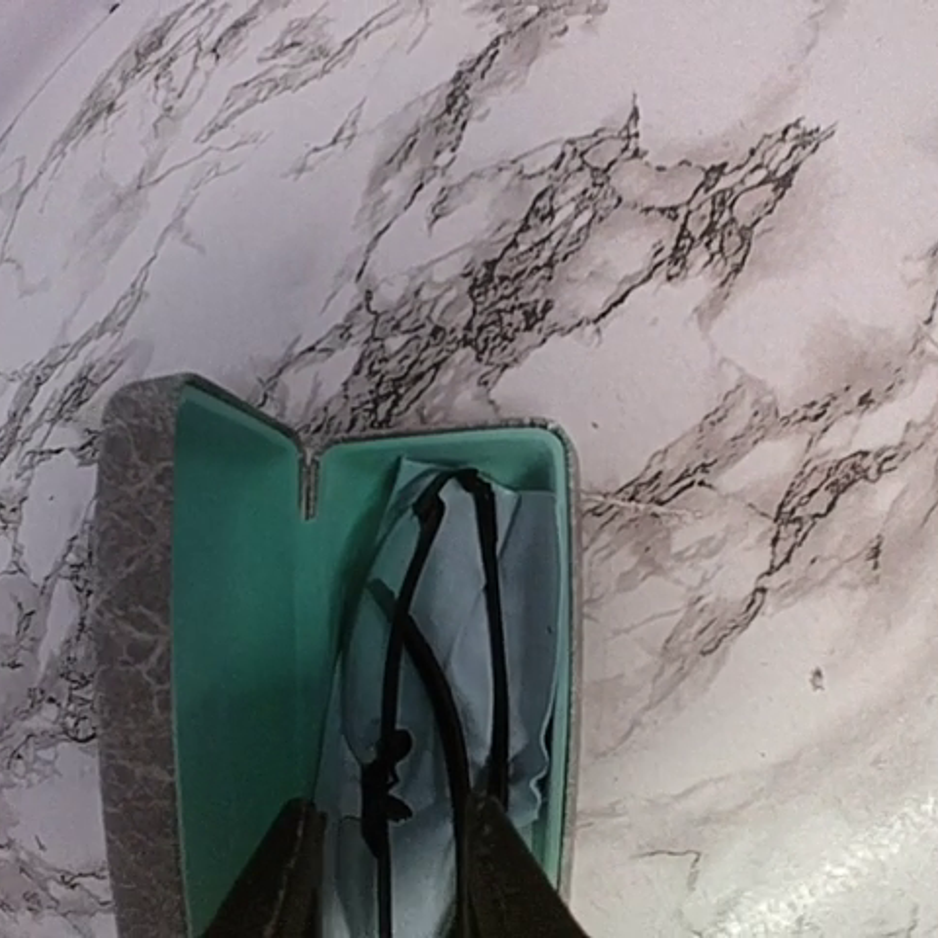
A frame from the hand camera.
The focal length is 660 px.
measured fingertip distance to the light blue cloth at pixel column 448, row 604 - 6 centimeters
